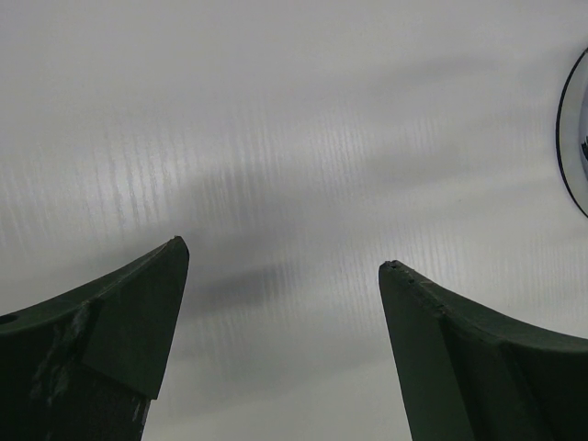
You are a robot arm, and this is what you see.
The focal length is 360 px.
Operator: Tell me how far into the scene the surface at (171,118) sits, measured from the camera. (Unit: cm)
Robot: 18.0cm
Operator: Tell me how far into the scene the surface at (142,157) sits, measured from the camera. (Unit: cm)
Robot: 17.8cm
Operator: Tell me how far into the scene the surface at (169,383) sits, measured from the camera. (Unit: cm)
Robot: 19.0cm
